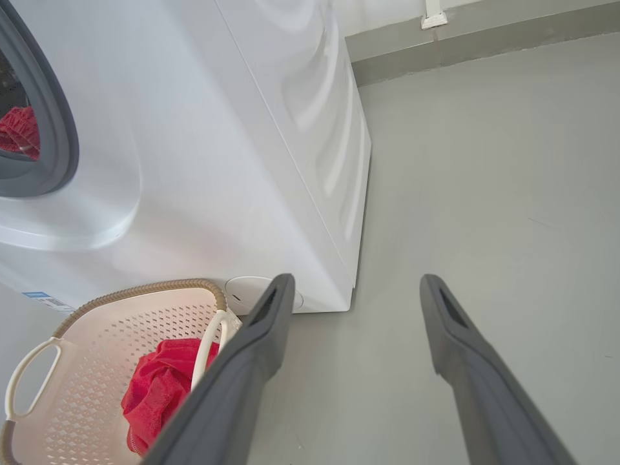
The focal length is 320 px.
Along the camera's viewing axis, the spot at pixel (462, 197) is 57 centimetres out.
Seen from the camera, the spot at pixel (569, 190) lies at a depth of 50 centimetres.
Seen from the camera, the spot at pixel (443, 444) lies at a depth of 34 centimetres.
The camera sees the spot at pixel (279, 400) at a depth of 45 centimetres.
